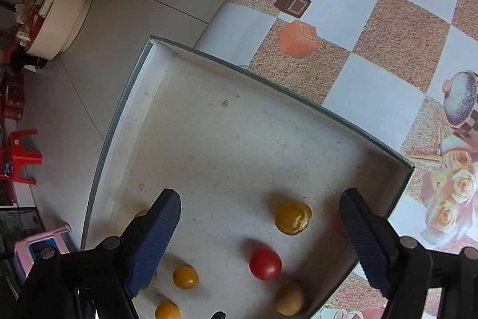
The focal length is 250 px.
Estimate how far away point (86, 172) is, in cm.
116.5
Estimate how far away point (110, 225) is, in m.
0.23
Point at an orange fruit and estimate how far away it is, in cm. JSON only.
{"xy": [292, 217], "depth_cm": 14.5}
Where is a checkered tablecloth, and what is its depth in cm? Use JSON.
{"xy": [404, 23], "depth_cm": 15.0}
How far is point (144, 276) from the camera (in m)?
0.07
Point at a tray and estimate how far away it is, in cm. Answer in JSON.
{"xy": [201, 135], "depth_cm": 19.2}
